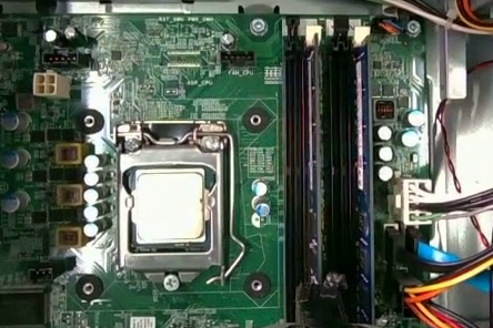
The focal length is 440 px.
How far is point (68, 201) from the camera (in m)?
0.19
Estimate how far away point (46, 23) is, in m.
0.20
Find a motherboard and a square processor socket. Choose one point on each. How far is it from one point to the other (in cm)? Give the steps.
Motherboard: at (151, 173), depth ≈ 19.5 cm
Square processor socket: at (168, 216), depth ≈ 19.4 cm
Gap across the image ≈ 2.1 cm
Depth gap = 19.5 − 19.4 = 0.1 cm
Distance = √(gap across the image² + depth gap²) = √(2.1² + 0.1²) = 2.1 cm
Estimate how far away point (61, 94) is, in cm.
19.3
